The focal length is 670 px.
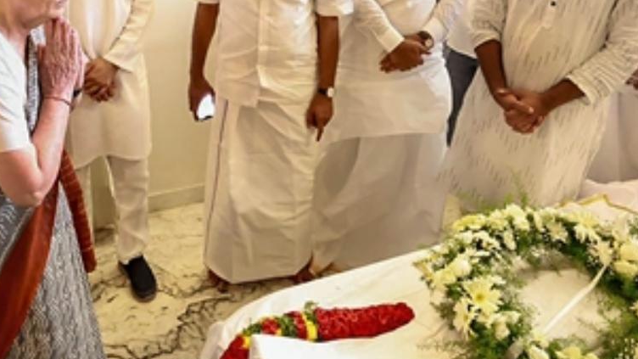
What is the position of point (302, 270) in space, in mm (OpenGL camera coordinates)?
(-67, -385, -2921)

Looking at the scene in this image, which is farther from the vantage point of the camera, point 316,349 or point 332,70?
point 332,70

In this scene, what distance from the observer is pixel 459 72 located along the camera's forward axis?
3363 millimetres

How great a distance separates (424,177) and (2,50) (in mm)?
1850

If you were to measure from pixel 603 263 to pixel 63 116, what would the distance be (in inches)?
53.7

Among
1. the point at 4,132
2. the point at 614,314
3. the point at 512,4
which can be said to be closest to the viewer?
the point at 4,132

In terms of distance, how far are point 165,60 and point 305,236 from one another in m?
1.07

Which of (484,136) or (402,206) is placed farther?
(402,206)

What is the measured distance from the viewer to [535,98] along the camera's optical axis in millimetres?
2151

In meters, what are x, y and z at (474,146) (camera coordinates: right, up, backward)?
(0.57, 0.12, -2.43)

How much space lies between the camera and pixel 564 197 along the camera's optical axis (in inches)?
92.7

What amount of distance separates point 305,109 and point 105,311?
43.8 inches

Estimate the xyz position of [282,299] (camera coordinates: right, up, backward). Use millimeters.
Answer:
(-90, -298, -1723)

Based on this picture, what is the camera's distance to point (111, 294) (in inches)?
112

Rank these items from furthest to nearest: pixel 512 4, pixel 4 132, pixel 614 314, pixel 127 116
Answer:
pixel 127 116, pixel 512 4, pixel 614 314, pixel 4 132

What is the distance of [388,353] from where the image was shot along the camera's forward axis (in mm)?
1478

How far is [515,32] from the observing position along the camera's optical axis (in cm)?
221

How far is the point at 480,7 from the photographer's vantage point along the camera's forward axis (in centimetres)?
228

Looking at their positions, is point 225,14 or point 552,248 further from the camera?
point 225,14

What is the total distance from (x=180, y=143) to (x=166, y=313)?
0.96 meters

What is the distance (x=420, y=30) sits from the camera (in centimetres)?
255

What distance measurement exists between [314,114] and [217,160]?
43cm

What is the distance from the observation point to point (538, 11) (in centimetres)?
214
